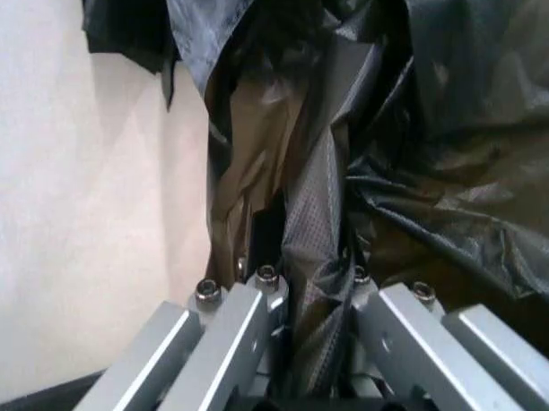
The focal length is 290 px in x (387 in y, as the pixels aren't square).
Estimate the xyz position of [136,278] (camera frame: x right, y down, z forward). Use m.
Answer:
(-0.183, 0.072, 0.380)

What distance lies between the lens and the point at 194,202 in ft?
1.237

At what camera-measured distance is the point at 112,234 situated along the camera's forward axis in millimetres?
341

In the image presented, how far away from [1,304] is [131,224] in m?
0.148

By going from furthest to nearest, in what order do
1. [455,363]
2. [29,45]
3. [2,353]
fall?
[2,353], [29,45], [455,363]

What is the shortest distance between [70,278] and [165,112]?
188 mm

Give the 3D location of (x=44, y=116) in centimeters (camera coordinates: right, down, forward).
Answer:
(-21.5, -6.2, 26.4)

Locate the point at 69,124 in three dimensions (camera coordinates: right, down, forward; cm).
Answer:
(-20.0, -6.0, 27.6)

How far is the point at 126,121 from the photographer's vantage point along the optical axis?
0.985ft

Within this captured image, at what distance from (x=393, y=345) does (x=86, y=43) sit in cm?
30.3

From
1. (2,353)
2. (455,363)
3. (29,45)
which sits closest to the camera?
(455,363)

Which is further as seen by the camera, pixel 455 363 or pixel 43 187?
pixel 43 187

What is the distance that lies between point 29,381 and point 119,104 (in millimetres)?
304

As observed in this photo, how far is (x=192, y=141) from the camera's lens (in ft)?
1.124

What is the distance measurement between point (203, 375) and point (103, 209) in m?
0.319

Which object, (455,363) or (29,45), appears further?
(29,45)

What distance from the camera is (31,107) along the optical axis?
25.7 centimetres

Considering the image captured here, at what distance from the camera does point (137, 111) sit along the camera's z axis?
302mm

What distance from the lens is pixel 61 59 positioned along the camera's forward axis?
0.830 ft

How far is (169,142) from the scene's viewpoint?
1.087 feet

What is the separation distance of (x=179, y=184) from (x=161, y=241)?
0.065 m

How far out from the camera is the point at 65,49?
0.252 m

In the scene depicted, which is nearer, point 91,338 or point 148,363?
point 148,363
